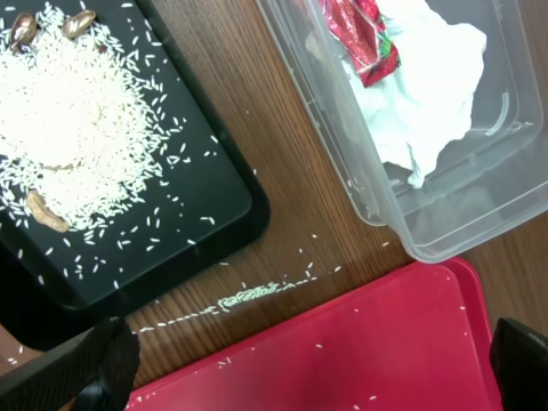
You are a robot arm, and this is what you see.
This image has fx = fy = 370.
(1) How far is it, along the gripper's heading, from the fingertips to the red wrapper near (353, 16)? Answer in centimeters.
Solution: 20.1 cm
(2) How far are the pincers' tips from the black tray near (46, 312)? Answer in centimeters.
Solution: 26.1 cm
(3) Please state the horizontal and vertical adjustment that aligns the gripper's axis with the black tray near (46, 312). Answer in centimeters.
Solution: left 19.4 cm, down 11.4 cm
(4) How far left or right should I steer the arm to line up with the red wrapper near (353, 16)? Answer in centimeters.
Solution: right 2.6 cm
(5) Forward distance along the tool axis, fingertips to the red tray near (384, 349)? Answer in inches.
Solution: 7.3 in
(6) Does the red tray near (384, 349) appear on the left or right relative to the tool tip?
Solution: right
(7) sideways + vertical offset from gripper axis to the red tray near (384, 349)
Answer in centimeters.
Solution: right 6.7 cm, down 20.7 cm
